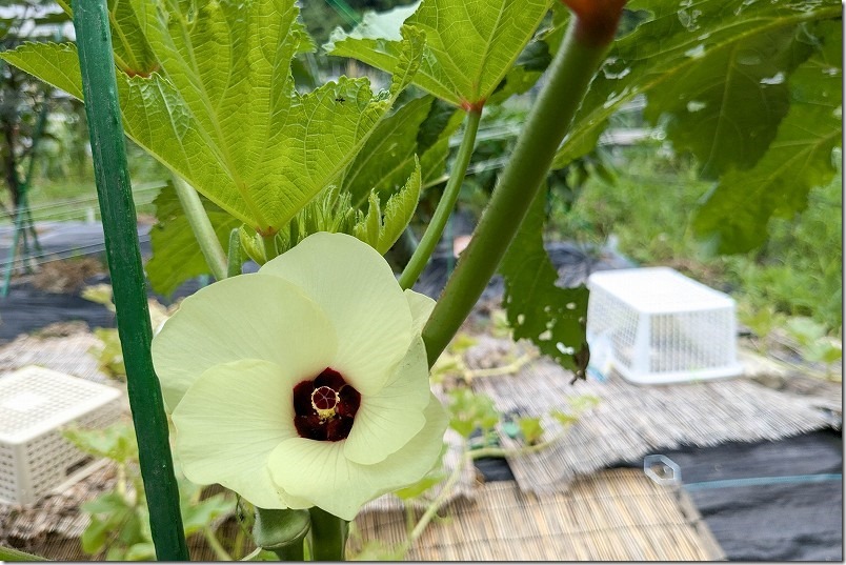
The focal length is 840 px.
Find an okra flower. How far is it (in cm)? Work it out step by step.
Location: (302, 381)
Edges: (157, 372), (428, 387)
Size in pixels = √((428 − 157)² + (387 − 372)²) = 271 px
Actual size ≈ 8.0 cm
Depth = focal length × actual size / size in pixels = 840 × 8.0 / 271 = 24.8 cm
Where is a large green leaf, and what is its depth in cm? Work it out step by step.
Location: (543, 298)
Edges: (520, 228), (577, 376)
Size in pixels = √((577 − 520)² + (376 − 228)²) = 159 px
Actual size ≈ 7.0 cm
Depth = focal length × actual size / size in pixels = 840 × 7.0 / 159 = 37.0 cm
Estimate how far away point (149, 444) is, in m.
0.263
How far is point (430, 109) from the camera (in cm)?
33.3
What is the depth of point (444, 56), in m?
0.294
